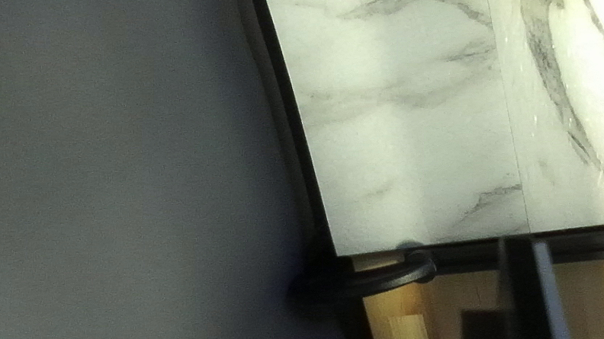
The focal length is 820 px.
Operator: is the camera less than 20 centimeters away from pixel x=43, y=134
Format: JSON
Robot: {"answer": false}
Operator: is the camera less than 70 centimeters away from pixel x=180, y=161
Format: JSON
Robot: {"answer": true}
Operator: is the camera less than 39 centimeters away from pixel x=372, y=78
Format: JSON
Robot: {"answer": false}
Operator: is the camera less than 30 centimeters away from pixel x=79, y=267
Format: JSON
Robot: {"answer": false}
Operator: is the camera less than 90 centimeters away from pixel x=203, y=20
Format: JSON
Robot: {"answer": true}
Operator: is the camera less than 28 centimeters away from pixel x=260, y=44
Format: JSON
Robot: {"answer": false}
